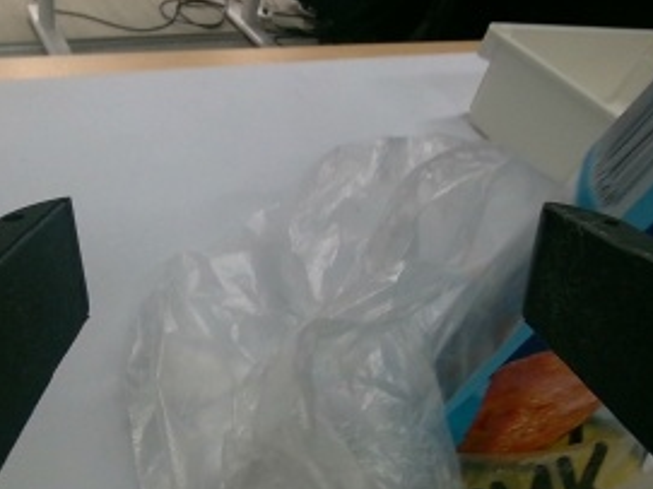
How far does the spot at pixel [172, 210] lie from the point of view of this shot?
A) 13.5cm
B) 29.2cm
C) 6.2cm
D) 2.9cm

B

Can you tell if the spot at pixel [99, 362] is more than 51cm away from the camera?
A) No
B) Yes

A

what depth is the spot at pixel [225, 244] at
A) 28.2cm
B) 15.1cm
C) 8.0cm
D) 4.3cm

A

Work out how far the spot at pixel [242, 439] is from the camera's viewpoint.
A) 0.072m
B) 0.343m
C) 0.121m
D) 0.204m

D

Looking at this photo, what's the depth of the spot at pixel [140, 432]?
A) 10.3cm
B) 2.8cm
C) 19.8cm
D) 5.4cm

C

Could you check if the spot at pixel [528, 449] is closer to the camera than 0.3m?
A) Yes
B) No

A

